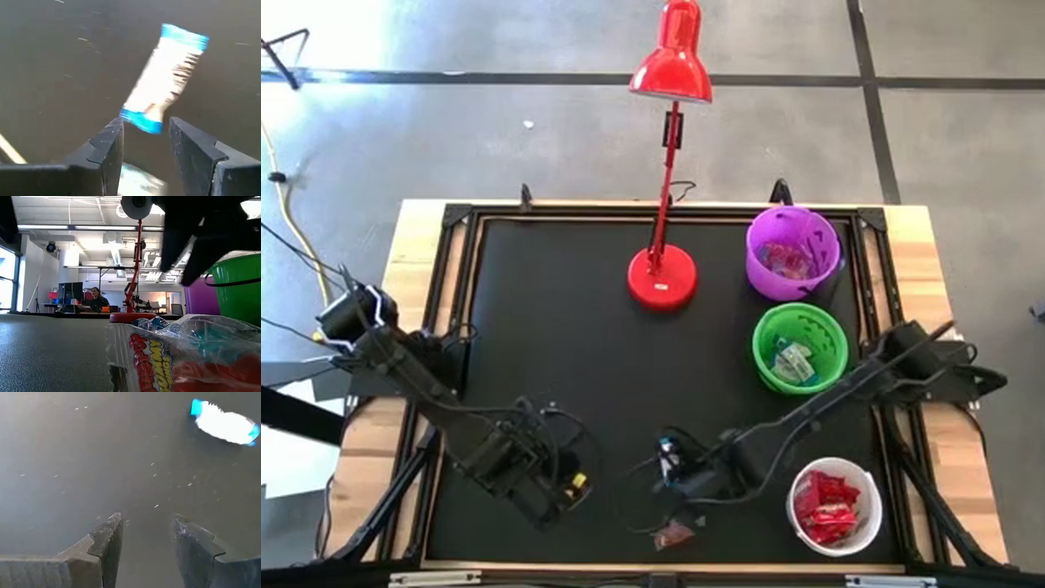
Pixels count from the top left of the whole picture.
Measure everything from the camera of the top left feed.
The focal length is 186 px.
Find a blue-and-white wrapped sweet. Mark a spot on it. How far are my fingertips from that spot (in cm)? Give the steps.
Where the fingertips would meet: at (150, 125), depth ~ 10.9 cm
Blue-and-white wrapped sweet: at (164, 75), depth ~ 16.3 cm
Forward = object depth - fingertip depth = 16.3 - 10.9 = 5.4 cm
Right of the fingertips ~ 1.8 cm
Down from the fingertips ~ -3.4 cm
Distance = sqrt(forward**2 + right**2 + down**2) = sqrt(5.4**2 + 1.8**2 + (-3.4)**2) = 6.6 cm
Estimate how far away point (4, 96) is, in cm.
22.6
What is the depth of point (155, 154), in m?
0.174
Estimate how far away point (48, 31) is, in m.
0.204
